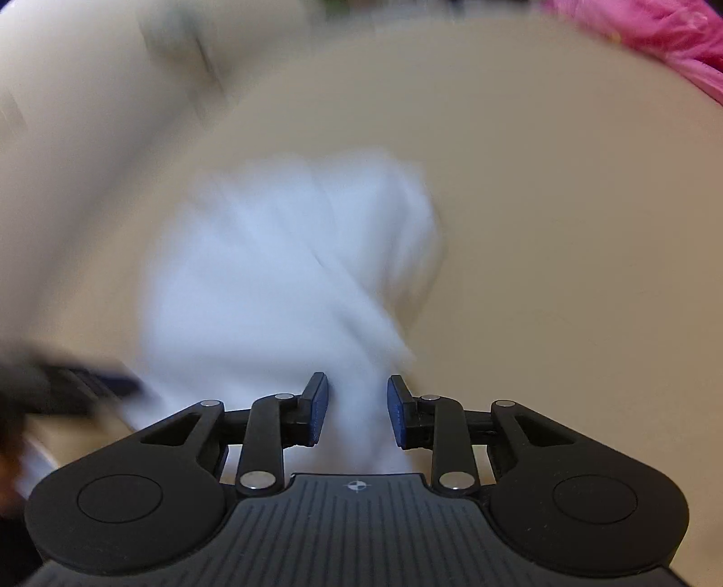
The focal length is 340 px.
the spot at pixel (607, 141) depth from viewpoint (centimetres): 29
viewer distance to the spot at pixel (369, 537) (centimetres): 5
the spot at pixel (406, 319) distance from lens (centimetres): 21
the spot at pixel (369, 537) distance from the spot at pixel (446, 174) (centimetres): 32
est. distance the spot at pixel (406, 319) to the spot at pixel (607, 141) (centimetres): 34
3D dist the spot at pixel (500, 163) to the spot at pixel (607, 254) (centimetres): 14
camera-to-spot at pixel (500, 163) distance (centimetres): 30
